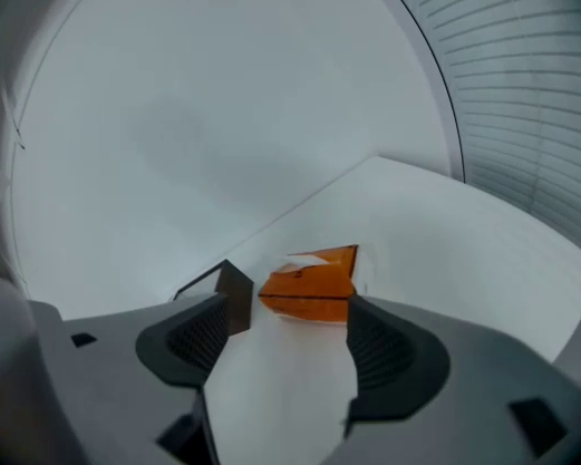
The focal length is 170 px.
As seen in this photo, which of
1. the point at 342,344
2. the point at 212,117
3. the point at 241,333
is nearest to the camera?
the point at 342,344

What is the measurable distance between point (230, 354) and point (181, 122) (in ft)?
2.101

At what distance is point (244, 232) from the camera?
0.627 meters

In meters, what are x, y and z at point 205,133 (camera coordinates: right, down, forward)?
(-0.260, -0.301, 0.426)

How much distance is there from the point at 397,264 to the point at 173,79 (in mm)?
734

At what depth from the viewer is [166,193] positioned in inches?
20.16

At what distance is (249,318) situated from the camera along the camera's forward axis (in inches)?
13.47

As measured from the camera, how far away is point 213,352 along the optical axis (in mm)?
72

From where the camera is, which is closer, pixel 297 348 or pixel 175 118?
pixel 297 348

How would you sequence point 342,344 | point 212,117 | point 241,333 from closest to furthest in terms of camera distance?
point 342,344, point 241,333, point 212,117

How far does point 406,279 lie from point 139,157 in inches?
31.58

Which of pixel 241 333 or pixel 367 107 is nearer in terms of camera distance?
pixel 241 333

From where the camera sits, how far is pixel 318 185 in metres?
0.547

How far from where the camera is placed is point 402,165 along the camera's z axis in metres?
0.389

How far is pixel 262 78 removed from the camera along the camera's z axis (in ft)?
1.164

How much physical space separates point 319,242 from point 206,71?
57.7 cm

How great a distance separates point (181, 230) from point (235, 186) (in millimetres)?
298

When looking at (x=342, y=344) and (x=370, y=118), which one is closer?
(x=342, y=344)

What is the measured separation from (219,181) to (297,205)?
281 millimetres

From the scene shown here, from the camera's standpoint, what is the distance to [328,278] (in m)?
0.213

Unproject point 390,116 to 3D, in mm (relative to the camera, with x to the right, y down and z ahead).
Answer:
(281, -310, 362)

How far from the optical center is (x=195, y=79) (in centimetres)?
33.4

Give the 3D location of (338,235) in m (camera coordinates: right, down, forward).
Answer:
(0.108, 0.008, 0.374)
